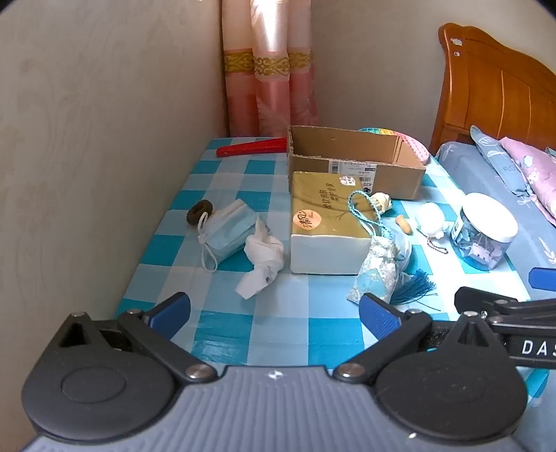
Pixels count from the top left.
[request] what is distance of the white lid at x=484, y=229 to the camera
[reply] 25.7 centimetres.
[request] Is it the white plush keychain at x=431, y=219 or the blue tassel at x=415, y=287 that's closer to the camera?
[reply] The blue tassel.
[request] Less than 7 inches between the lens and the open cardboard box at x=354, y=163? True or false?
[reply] False.
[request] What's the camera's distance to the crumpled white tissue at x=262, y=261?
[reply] 28.0 centimetres.
